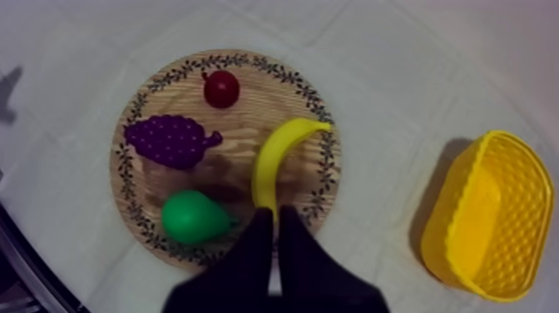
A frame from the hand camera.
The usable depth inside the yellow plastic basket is 10.5 cm.
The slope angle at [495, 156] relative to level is 82 degrees.
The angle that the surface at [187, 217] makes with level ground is 11 degrees.
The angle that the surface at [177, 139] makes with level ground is 7 degrees.
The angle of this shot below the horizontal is 75 degrees.
